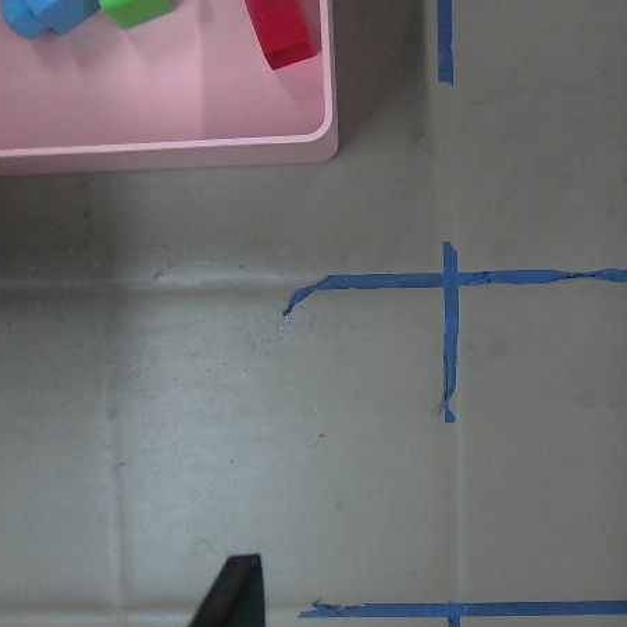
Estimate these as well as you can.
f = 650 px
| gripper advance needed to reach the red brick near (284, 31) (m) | 0.279 |
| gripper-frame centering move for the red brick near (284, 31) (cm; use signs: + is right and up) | [-9.2, 22.2] |
